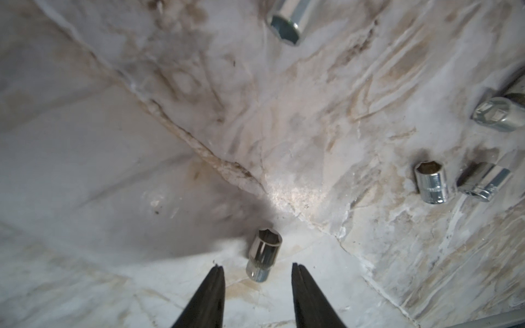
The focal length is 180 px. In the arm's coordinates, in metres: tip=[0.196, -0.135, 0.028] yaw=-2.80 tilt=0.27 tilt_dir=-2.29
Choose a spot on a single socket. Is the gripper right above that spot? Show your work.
Single socket: pixel (264, 255)
Spot straight below the gripper: (257, 267)
Offset right in the image: about 0.003 m
Offset up in the image: about 0.006 m
Image right, in the arm's axes = (cos(yaw), sin(yaw)) = (cos(-2.80), sin(-2.80)) = (-0.942, -0.335)
Image up, in the arm's axes = (-sin(yaw), cos(yaw)) = (0.335, -0.942)
Move = offset right * image right + offset up * image up = 0.003 * (-0.942, -0.335) + 0.006 * (0.335, -0.942) = (-0.001, -0.007) m
New position = tip + move = (0.196, -0.135) + (-0.001, -0.007) = (0.195, -0.142) m
Distance to move = sqrt((-0.001)^2 + (-0.007)^2) = 0.007 m
Lined up (within 0.02 m)? 0.007 < 0.02, so yes
